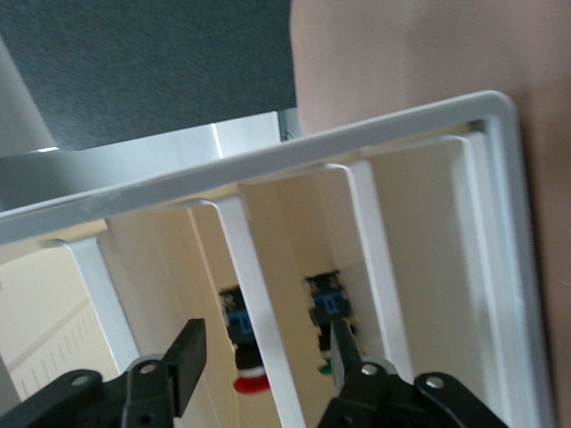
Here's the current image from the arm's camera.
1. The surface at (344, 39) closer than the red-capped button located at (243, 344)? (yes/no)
No
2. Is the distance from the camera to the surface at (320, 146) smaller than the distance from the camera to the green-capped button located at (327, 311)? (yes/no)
Yes
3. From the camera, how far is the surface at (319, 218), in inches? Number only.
11
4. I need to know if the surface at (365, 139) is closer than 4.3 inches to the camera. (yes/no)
No
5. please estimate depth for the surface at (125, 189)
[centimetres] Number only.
15
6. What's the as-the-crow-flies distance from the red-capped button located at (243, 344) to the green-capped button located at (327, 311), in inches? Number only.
3
